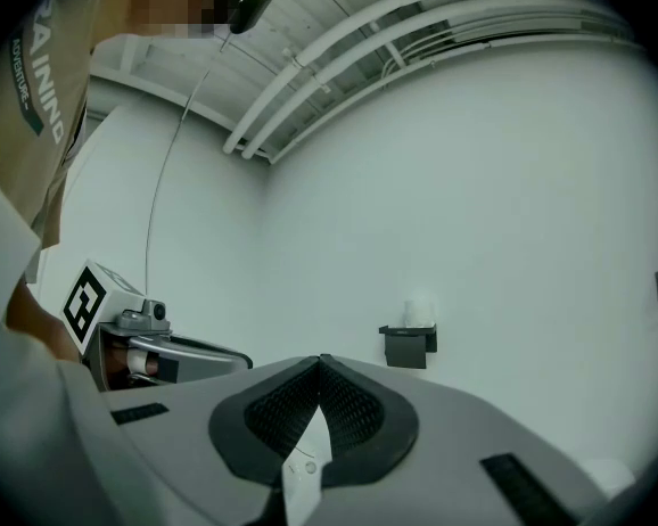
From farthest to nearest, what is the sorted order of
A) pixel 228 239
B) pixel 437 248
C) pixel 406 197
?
pixel 228 239, pixel 406 197, pixel 437 248

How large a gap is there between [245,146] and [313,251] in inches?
47.98

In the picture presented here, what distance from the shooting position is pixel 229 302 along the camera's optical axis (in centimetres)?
108.4

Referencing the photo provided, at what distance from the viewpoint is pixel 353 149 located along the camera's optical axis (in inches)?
37.25

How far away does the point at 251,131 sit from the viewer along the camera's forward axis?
1.283 metres

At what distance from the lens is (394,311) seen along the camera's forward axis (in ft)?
2.049

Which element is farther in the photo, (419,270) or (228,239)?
(228,239)

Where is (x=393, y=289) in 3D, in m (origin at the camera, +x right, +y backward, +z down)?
(0.252, -0.647, 0.104)

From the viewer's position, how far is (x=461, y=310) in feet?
1.586

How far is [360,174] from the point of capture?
87.3 cm

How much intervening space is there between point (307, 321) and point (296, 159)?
50.53 inches

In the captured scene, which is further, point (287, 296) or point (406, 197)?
point (287, 296)

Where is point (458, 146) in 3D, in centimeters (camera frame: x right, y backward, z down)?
(56.6, -57.2, -50.9)

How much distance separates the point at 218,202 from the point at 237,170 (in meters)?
0.409

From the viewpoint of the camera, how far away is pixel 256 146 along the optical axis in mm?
1241

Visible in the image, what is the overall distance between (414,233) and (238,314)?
3.930ft

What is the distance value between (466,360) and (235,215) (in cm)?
161.1

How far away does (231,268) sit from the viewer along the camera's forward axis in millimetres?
1152

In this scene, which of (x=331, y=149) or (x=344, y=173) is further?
(x=331, y=149)

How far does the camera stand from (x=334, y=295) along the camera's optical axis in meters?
0.814

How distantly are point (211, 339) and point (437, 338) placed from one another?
1235mm

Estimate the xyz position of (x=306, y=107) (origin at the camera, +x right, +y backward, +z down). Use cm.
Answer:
(-18.7, -126.8, -143.3)

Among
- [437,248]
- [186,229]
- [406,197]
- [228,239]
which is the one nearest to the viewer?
[437,248]
